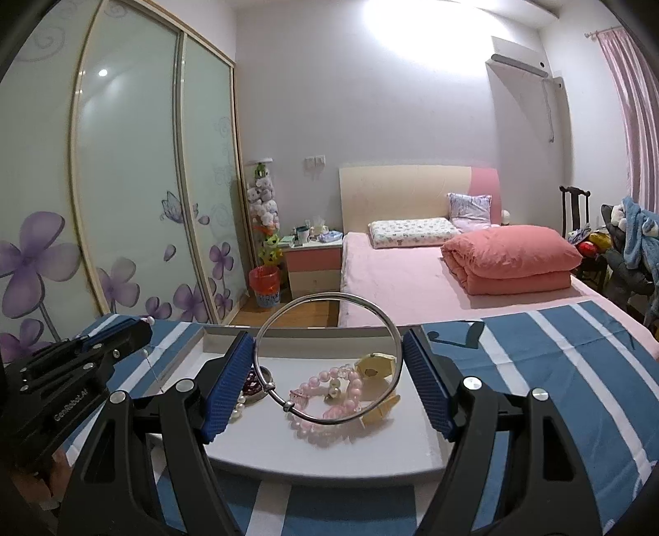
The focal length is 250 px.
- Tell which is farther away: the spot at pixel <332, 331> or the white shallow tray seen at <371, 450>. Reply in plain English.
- Measured from the camera, the farther of the spot at pixel <332, 331> and the white shallow tray seen at <371, 450> is the spot at pixel <332, 331>.
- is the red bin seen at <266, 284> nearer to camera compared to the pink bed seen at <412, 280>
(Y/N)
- N
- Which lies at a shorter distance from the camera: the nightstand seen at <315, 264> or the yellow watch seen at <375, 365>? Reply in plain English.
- Between the nightstand seen at <315, 264> and the yellow watch seen at <375, 365>, the one that comes first in depth is the yellow watch.
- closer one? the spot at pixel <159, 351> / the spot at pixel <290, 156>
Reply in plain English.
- Of the spot at pixel <159, 351> and the spot at pixel <290, 156>, the lower depth value goes to the spot at pixel <159, 351>.
